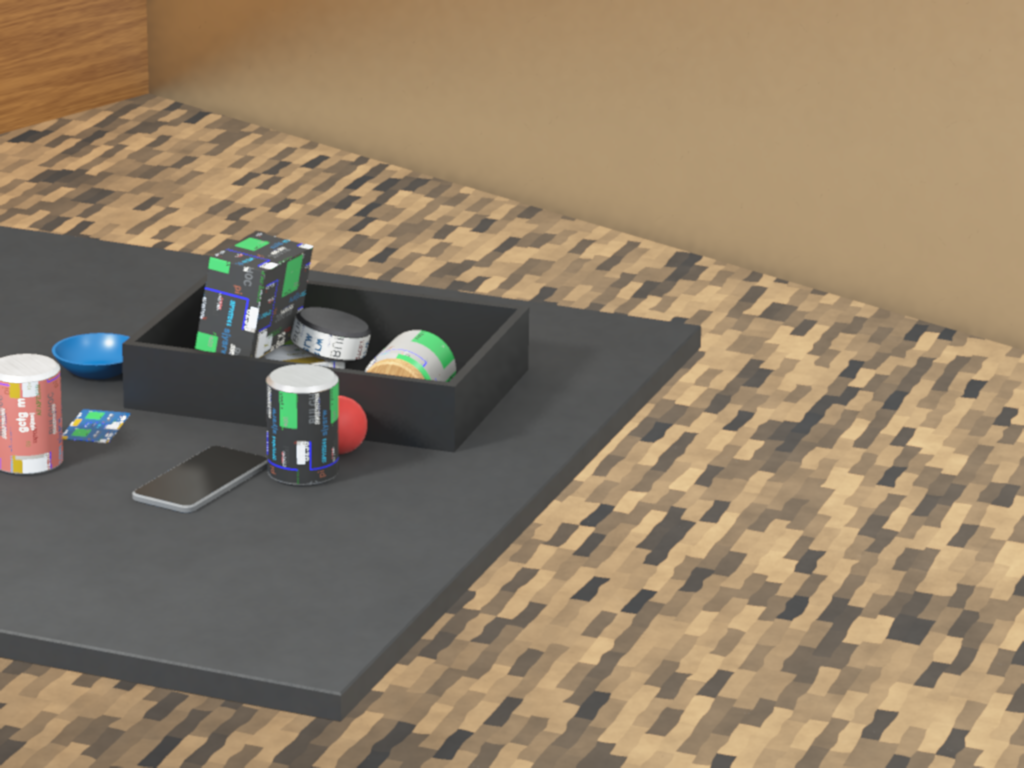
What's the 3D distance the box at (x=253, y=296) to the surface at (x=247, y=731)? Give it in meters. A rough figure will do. 1.0 meters
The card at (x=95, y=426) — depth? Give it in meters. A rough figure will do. 3.8 meters
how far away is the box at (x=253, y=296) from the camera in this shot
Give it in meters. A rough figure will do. 3.8 meters
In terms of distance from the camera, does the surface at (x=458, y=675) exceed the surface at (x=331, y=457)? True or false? true
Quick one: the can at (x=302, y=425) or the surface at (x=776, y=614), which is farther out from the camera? the surface at (x=776, y=614)
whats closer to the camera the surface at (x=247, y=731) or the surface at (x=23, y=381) the surface at (x=23, y=381)
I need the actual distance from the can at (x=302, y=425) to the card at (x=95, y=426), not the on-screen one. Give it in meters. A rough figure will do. 0.3 meters
